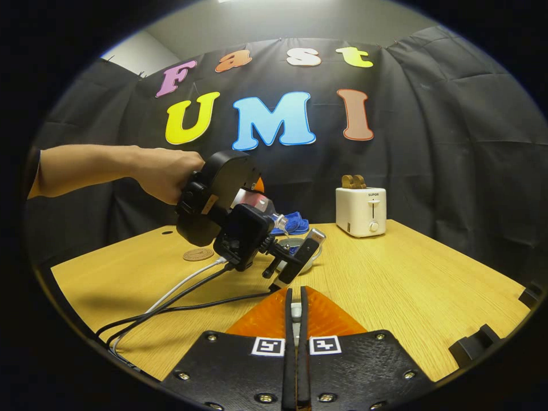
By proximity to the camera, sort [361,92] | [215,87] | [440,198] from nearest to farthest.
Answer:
[440,198]
[361,92]
[215,87]

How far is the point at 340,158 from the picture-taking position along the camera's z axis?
707 mm

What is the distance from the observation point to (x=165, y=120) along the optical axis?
74.8cm

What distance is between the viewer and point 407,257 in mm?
324

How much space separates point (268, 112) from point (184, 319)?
833mm

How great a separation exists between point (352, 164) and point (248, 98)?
58.6 cm

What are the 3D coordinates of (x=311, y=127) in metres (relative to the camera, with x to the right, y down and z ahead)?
(0.150, -0.380, 0.699)

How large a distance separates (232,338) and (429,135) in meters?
0.937

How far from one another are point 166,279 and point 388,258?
508 millimetres

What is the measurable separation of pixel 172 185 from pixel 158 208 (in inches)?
31.99

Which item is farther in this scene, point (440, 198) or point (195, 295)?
point (440, 198)

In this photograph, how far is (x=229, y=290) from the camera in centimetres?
29.2

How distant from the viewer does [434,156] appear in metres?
0.524

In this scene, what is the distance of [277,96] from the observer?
698 millimetres

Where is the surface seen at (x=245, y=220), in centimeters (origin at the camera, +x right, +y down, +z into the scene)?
(-3.1, 1.8, 19.3)

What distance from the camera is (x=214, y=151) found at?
29.53 inches

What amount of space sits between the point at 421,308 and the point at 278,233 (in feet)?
1.684

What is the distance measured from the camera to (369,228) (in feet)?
1.602

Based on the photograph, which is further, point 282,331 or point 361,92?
point 361,92

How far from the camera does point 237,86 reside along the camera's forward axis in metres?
0.709

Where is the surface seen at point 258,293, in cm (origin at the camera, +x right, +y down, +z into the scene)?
(-3.0, 17.1, 28.2)

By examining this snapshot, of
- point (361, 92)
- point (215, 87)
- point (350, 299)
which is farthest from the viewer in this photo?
point (215, 87)

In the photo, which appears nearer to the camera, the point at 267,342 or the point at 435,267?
the point at 267,342
